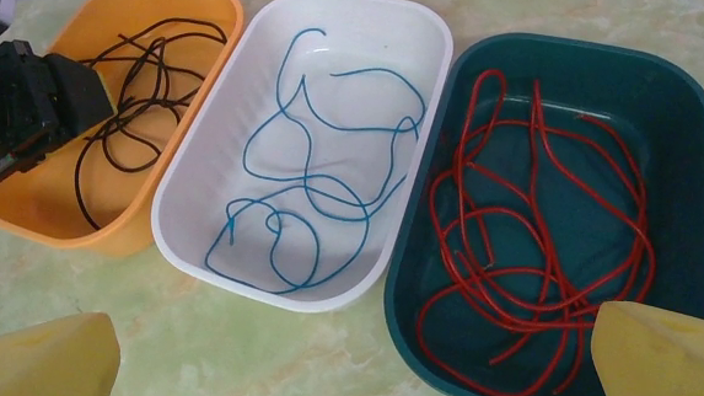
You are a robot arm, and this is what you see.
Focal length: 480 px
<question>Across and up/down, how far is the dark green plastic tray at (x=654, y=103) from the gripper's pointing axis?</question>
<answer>Right by 0.214 metres and down by 0.041 metres.</answer>
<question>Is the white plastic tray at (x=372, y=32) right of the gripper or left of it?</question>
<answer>Right.</answer>
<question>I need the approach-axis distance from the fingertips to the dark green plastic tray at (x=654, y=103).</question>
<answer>0.243 metres.</answer>
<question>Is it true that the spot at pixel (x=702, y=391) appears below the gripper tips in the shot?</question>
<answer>Yes.</answer>
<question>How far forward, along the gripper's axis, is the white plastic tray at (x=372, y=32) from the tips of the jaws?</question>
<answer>0.342 metres.</answer>
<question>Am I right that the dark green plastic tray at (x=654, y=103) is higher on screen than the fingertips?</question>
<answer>Yes.</answer>
